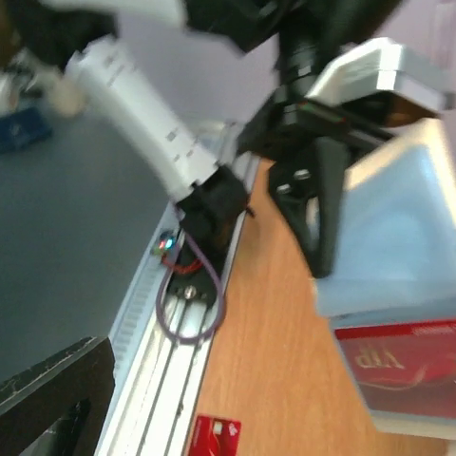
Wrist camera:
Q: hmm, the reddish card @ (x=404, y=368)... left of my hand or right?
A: right
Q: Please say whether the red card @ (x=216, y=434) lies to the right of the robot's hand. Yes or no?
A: no
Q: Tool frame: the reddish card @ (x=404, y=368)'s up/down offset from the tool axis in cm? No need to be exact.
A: 9 down
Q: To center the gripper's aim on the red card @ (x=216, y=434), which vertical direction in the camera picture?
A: down
